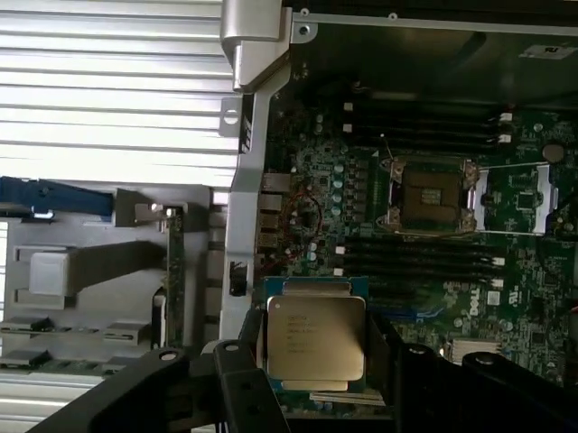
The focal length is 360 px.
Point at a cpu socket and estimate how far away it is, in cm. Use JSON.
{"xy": [432, 196], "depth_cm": 34.6}
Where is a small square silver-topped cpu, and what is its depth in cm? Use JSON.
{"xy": [316, 333], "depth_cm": 13.7}
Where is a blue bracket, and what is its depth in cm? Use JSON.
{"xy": [41, 196], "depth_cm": 24.5}
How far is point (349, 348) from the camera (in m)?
0.136
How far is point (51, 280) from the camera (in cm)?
23.1
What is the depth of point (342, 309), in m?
0.138
